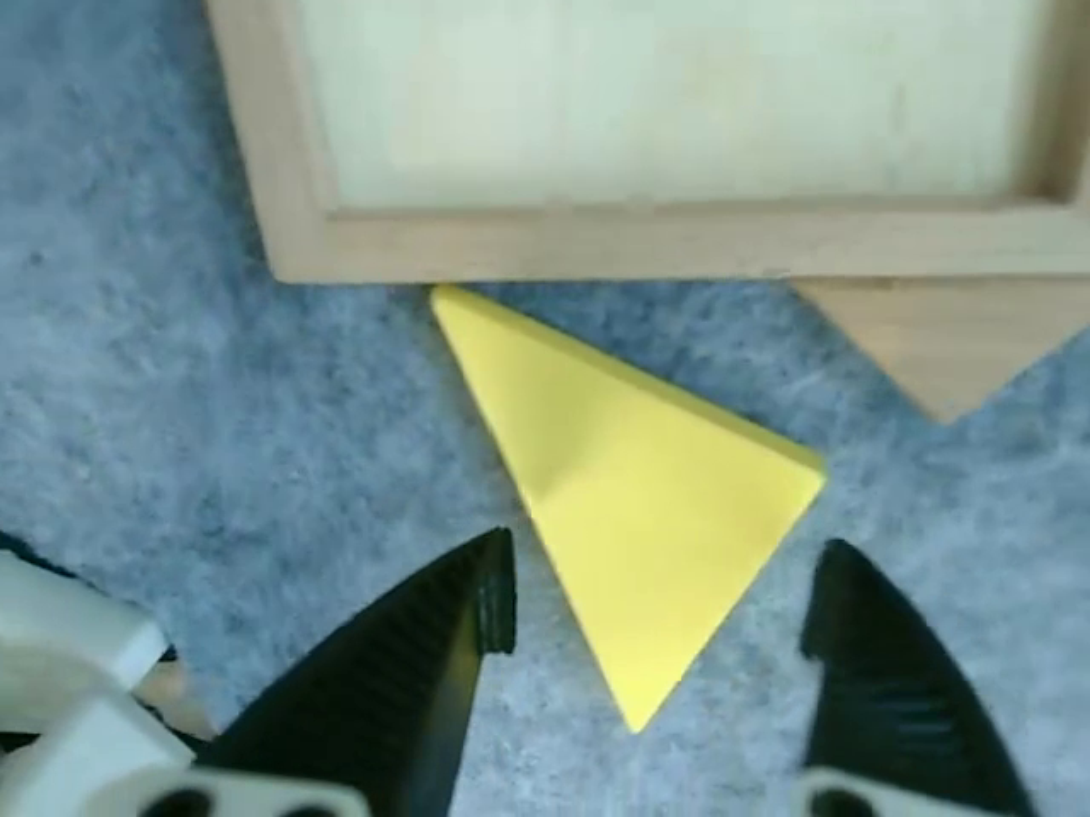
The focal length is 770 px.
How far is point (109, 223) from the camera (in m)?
0.12
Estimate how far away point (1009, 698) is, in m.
0.15
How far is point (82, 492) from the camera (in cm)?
14.8
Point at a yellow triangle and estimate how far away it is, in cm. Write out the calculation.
Location: (659, 497)
Endpoints: (528, 513), (735, 417)
Size in pixels = sqrt((735 - 528)^2 + (513 - 417)^2) = 228 px
True size: about 3.9 cm
Distance from the camera = focal length * true size / size in pixels = 770 * 3.9 / 228 = 13.2 cm
